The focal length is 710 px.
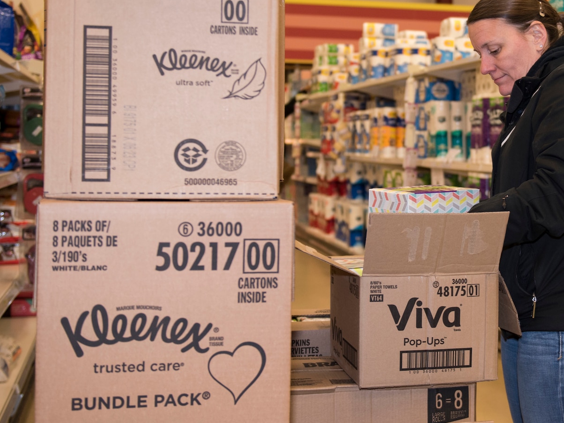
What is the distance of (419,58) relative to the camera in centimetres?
506

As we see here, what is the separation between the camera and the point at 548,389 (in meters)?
1.46

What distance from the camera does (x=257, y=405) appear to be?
117 cm

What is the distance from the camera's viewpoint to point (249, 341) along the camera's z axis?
1161 millimetres

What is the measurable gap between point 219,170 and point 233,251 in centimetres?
13

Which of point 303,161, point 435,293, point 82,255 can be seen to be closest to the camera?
point 82,255

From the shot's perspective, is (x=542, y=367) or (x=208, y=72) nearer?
(x=208, y=72)

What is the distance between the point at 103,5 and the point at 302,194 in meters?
7.59

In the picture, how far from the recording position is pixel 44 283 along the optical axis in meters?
1.12

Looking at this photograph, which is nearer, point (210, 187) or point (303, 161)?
point (210, 187)

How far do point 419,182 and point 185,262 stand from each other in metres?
3.82

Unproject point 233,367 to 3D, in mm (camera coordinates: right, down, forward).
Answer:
(-77, 249, 1161)

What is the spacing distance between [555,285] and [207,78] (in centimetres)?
85

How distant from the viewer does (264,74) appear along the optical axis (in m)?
1.14

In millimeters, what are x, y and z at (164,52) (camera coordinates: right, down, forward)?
(-186, -252, 1127)

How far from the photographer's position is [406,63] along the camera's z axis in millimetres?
5081

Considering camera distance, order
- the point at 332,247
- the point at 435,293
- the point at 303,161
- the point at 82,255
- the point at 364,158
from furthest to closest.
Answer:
the point at 303,161, the point at 332,247, the point at 364,158, the point at 435,293, the point at 82,255

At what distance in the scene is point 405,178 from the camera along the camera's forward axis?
4671mm

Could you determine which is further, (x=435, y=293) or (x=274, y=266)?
(x=435, y=293)

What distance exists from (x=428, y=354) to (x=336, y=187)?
546 cm

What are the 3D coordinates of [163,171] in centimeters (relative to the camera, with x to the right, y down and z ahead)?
(-19, -6, 114)

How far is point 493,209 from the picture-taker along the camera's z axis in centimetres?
139

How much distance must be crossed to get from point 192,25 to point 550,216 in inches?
30.3
